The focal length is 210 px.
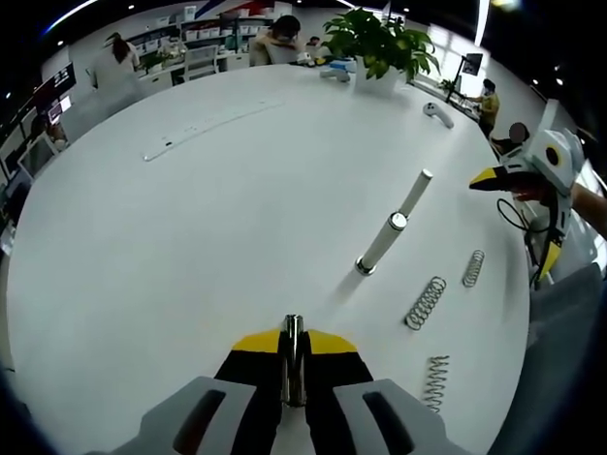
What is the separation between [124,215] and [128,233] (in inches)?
1.29

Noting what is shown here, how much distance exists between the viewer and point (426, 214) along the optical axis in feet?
0.67

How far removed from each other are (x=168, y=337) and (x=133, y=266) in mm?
73

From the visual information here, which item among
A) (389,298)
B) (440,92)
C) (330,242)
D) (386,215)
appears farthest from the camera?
(440,92)

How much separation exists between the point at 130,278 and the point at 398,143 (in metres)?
0.41

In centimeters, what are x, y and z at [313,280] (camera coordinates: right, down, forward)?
(0.7, 3.8, 14.4)

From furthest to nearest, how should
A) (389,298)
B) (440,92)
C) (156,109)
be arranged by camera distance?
(440,92)
(156,109)
(389,298)

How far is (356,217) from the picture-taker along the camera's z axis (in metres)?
0.19

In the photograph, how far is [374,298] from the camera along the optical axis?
139 mm

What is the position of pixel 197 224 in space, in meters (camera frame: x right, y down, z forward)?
(-0.094, -0.004, 0.164)

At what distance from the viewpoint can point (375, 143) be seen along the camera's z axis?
0.968 ft

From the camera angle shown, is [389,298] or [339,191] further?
[339,191]

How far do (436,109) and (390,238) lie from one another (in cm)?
70.8

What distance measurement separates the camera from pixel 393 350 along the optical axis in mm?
115

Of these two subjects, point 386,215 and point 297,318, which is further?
point 386,215

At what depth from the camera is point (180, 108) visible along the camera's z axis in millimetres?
359

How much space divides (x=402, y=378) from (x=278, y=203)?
0.18 m

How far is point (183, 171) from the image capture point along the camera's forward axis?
0.683 ft

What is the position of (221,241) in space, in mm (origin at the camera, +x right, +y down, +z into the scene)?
(-66, 11, 156)

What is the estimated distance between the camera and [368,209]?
0.20m

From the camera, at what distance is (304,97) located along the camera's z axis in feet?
1.38

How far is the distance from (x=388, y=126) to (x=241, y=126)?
28.8cm

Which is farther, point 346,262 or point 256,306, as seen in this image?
point 346,262
